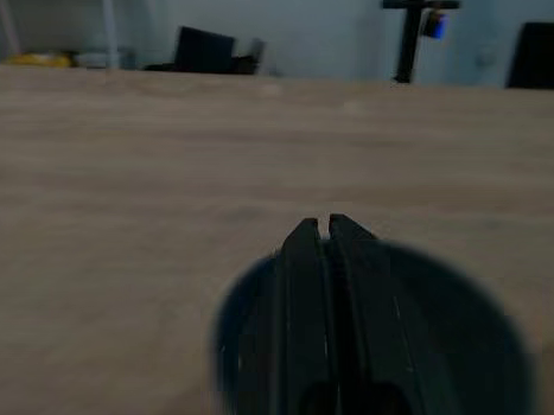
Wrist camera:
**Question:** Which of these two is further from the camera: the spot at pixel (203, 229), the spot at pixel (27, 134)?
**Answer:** the spot at pixel (27, 134)

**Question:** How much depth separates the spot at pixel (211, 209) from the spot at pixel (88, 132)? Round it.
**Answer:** 10 cm

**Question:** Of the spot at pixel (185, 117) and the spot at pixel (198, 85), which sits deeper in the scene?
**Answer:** the spot at pixel (198, 85)

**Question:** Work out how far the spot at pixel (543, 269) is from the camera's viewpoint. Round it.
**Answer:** 26 cm

